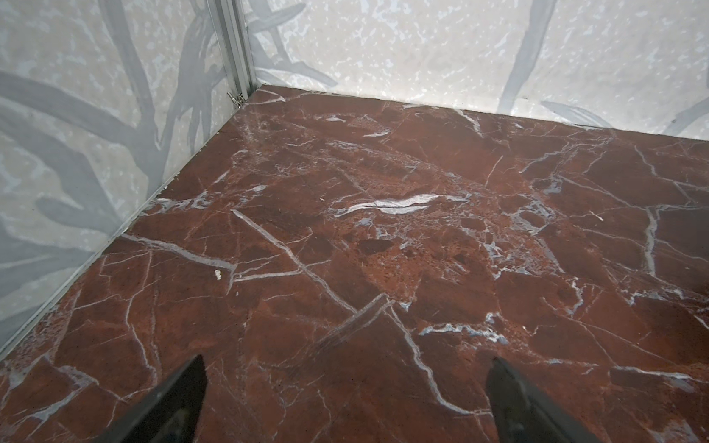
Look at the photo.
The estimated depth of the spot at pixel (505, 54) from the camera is 36.3 cm.
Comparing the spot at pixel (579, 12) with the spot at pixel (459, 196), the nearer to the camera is the spot at pixel (459, 196).
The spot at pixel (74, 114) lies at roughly 23.4 cm from the camera.
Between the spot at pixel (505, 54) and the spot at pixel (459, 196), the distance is 21.9 cm.
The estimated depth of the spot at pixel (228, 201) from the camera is 25.6 cm.
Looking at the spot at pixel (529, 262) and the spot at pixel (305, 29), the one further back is the spot at pixel (305, 29).
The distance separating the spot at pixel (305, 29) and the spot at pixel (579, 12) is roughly 32.7 cm.
